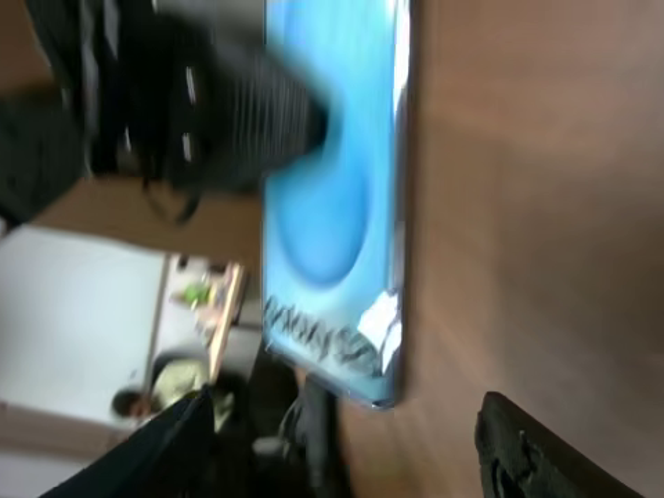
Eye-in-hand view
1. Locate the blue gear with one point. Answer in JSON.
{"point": null}
